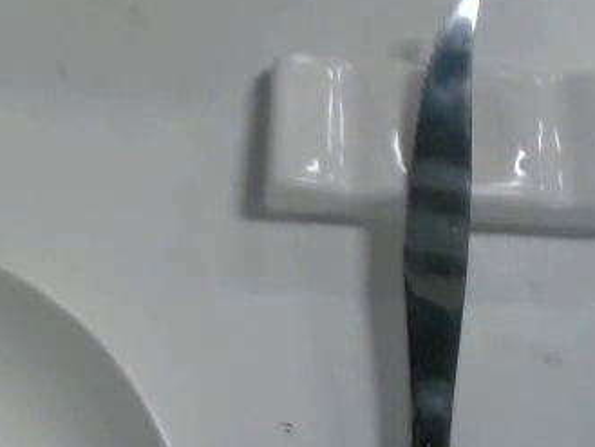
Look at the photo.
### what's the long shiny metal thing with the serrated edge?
a knife

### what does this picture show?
a silver knife lying across a white ceramic rest, with the edge of a white dish off to the left.

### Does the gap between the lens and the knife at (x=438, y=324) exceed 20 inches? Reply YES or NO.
NO

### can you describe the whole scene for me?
a shiny metal knife is resting across a glossy white ceramic holder on a pale surface. part of a round white dish, probably a plate, shows in the bottom left corner. the whole scene is mostly white and grey.

